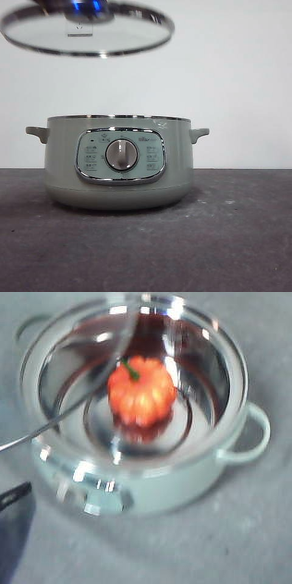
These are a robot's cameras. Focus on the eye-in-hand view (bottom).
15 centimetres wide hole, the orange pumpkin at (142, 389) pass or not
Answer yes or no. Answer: Yes.
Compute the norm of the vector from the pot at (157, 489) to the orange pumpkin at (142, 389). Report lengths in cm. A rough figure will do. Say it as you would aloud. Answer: Eleven centimetres.
